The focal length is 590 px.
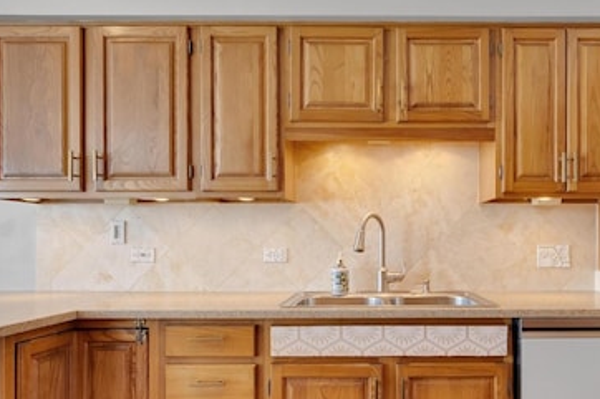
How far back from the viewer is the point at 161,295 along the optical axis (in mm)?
2856

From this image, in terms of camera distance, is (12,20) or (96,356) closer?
(96,356)

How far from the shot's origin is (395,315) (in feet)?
7.06

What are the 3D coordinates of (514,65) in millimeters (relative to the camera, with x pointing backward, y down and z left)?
(-2524, -584, -936)

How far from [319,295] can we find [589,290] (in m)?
1.35

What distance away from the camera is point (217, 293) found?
9.51 ft

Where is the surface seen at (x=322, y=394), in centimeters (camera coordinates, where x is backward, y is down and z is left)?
(-218, 74, -9)

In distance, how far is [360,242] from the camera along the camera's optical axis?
8.98 ft

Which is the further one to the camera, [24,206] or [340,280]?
[24,206]

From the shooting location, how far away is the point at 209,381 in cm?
226

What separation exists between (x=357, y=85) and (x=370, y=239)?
767 millimetres

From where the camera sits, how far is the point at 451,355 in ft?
6.97

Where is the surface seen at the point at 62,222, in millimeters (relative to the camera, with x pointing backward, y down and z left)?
(-3127, 126, 1164)

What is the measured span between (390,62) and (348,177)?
2.05 ft

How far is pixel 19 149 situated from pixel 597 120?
8.24 ft

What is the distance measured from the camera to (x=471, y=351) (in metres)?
2.12

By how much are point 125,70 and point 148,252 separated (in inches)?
34.3

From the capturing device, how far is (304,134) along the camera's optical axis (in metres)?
2.64

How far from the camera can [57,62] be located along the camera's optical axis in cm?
278

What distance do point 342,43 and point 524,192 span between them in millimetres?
1027
